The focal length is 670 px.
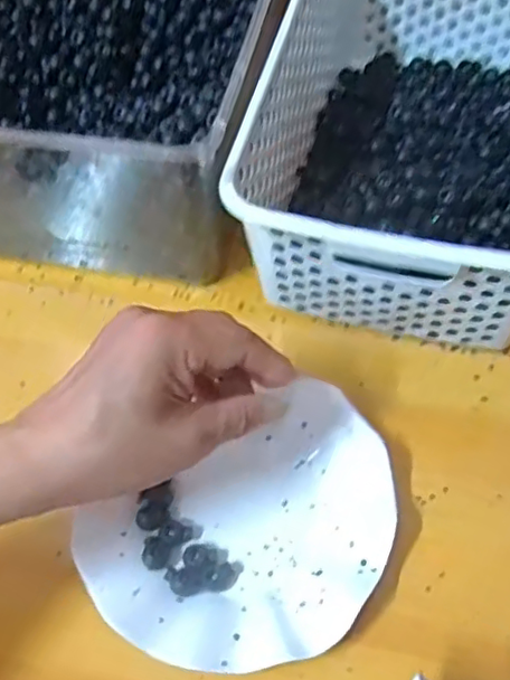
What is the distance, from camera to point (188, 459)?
1.036ft

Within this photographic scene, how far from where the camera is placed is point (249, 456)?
0.42 m

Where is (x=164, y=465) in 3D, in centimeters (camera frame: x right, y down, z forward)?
(-4.2, 5.9, 31.1)

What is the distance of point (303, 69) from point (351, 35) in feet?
0.24

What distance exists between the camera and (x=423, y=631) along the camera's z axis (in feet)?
1.18

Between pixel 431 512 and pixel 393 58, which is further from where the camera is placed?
pixel 393 58

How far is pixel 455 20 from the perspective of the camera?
22.23 inches

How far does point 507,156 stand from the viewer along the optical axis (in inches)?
20.43

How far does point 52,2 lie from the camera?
58.6 centimetres

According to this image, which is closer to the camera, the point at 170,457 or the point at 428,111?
the point at 170,457

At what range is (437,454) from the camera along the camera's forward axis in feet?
1.36

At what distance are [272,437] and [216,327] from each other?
0.453ft

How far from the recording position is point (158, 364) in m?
0.30

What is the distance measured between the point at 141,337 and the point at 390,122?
1.071ft

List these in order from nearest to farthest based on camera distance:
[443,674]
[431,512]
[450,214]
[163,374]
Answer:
[163,374] < [443,674] < [431,512] < [450,214]

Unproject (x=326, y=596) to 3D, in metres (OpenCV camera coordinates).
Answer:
(0.039, 0.142, 0.356)

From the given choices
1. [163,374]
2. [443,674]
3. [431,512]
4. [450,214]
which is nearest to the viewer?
[163,374]

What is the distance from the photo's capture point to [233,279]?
0.50m

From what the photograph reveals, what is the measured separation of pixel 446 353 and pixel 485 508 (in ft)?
0.36

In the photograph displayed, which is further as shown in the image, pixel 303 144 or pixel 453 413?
pixel 303 144

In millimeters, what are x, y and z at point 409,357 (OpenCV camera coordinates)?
(105, 12, 450)

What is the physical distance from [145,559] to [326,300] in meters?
0.20

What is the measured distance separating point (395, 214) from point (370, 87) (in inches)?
6.47
